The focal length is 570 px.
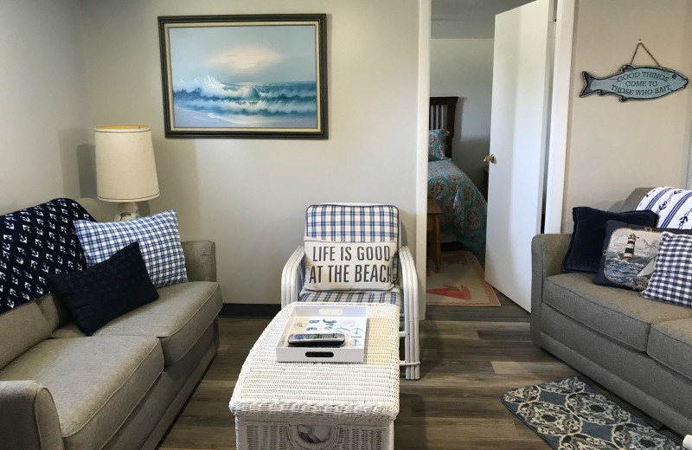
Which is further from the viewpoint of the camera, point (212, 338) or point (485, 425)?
point (212, 338)

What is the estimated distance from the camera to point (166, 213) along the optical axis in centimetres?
297

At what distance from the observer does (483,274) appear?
458cm

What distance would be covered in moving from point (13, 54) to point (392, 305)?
225cm

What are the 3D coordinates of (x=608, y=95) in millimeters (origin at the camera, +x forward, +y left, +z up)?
(3426, -1588, 782)

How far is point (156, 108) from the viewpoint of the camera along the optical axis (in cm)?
354

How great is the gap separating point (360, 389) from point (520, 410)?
3.66ft

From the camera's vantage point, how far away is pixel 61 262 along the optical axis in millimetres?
2475

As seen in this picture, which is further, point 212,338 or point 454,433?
point 212,338

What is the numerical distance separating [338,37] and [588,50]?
4.89 ft

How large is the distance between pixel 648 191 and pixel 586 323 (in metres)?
0.97

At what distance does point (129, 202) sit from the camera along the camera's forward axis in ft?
10.8

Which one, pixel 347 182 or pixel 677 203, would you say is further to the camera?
pixel 347 182

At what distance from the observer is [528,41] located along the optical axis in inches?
144

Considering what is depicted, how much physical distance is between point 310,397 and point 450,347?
1.66 meters

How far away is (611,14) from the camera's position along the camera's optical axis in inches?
132

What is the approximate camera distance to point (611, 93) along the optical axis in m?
3.42

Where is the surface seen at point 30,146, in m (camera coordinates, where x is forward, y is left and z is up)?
(2.96, 1.65, 0.41)

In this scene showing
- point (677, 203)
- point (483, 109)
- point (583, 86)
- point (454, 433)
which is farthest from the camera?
point (483, 109)

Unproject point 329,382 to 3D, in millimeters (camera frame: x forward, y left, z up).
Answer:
(1842, 55, -513)

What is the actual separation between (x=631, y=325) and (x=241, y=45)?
259 cm

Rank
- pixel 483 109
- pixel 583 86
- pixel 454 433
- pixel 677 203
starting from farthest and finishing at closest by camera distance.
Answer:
pixel 483 109, pixel 583 86, pixel 677 203, pixel 454 433

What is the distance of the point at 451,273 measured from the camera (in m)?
4.64
